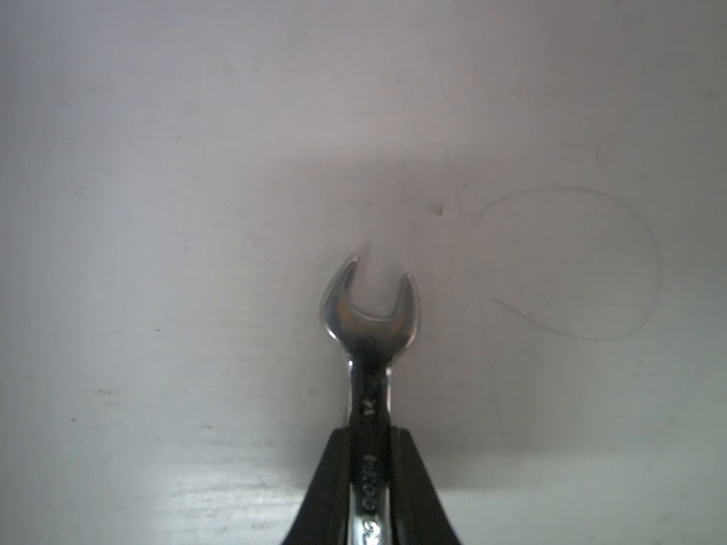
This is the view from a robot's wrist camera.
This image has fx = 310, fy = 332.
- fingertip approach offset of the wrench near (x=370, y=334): 1.0 cm
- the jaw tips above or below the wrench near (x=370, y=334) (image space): Below
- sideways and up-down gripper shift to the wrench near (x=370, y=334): Right by 0.1 cm, then up by 3.2 cm
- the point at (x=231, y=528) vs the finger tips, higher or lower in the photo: Lower
